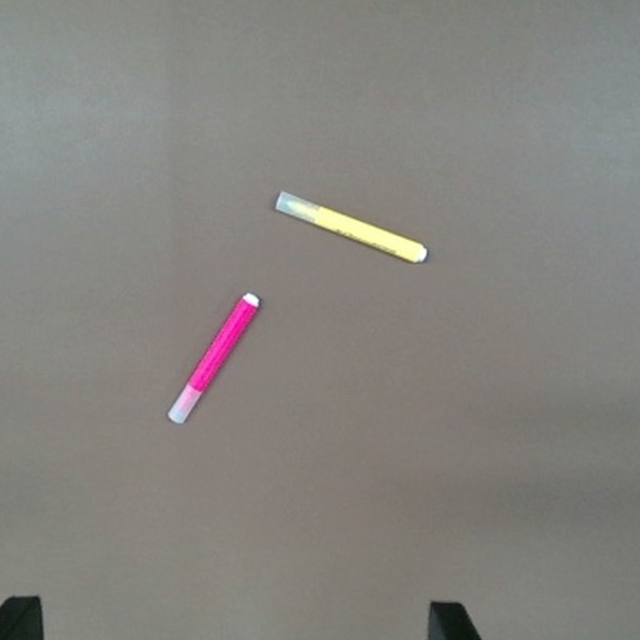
Tell me whether the yellow pen at <350, 228> is left or right of the magenta pen at <212, 359> in the image.
A: right
B: left
Answer:
A
Considering only the image's vertical axis, to reach the magenta pen at <212, 359>, which way does the yellow pen at <350, 228> need to move?
A: down
B: up
Answer:
A
